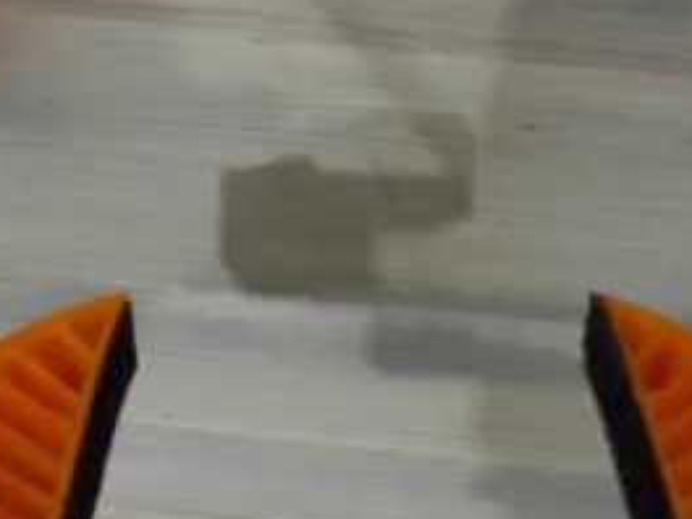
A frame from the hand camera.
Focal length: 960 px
**Question:** Judging from the image, how far is the surface at [439, 218] from the surface at [51, 234]? Report lengths in centimetres. Number only.
**Answer:** 13.8

**Question:** How distant is the surface at [266, 211] from the surface at [449, 431]? Report lengths in centimetres. Number only.
**Answer:** 10.7

**Question:** If I'm looking through this camera, how far away is the surface at [439, 218]? Report lengths in centimetres. Number only.
**Answer:** 33.4

**Question:** the depth at the surface at [667, 224]? Report lengths in centimetres. Number only.
**Answer:** 33.1

**Question:** How far away does the surface at [449, 431] sit from the point where this was shot? Report lengths in centimetres. Number only.
**Answer:** 35.8

**Question:** Guess how far the surface at [266, 211] is from the lens. Report lengths in centimetres. Number only.
**Answer:** 33.7

